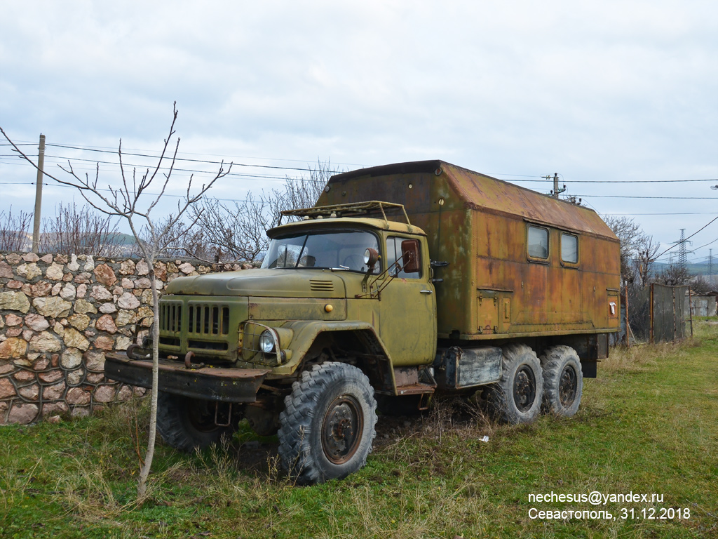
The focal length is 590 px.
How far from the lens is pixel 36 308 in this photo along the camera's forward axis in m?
7.07

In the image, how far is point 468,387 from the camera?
7.10 metres

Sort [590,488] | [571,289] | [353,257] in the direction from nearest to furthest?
[590,488]
[353,257]
[571,289]

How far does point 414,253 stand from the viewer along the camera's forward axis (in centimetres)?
602

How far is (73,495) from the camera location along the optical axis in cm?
436

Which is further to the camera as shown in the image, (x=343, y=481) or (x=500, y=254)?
(x=500, y=254)

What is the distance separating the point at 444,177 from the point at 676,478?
155 inches

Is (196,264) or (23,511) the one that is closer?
(23,511)

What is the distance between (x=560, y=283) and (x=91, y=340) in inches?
256

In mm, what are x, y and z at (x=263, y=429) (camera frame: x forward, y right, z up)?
(5766, -935, -1559)

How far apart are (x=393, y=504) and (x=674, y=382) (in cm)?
878

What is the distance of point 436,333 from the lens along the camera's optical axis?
6812 millimetres

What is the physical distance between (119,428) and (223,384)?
248 cm

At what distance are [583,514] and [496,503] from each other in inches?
26.1

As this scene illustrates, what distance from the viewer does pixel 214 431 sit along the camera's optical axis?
6340 millimetres

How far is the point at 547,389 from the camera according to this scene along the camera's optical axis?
8.46 m

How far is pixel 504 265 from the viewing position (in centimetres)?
748

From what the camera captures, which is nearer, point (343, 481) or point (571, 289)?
point (343, 481)

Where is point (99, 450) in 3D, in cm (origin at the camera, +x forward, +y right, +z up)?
(580, -256, -178)

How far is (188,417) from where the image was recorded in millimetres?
6137

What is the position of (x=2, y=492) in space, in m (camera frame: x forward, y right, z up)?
(4.36, -2.63, -1.65)

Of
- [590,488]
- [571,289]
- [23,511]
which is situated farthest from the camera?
[571,289]

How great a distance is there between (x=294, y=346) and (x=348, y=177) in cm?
368
